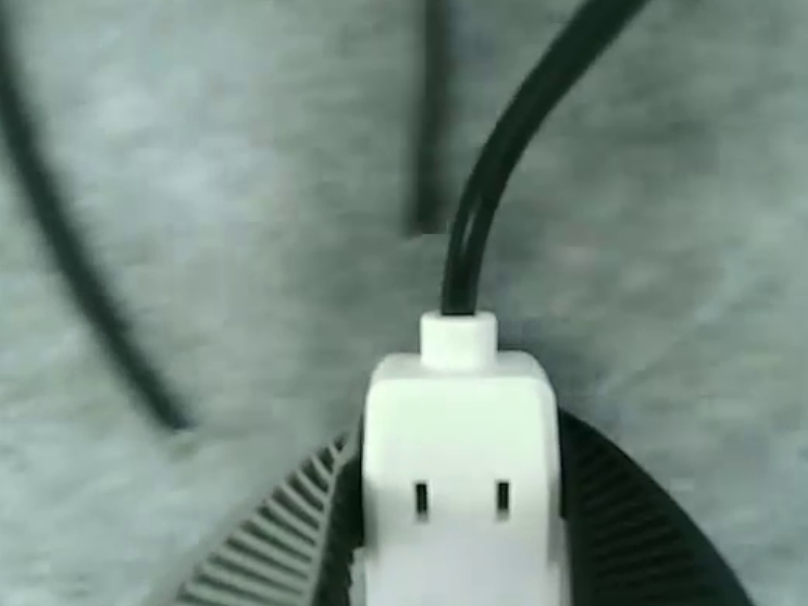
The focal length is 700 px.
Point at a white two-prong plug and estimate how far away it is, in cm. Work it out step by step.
Position in the image: (459, 461)
Edges: (363, 497), (557, 494)
Size in the image = sqrt((557 - 363)^2 + (497 - 494)^2) = 194 px
Physical size: about 2.8 cm
Distance from the camera = focal length * physical size / size in the image = 700 * 2.8 / 194 = 10.1 cm
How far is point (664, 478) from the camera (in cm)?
13.0
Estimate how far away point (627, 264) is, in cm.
11.3
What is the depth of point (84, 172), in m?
0.103
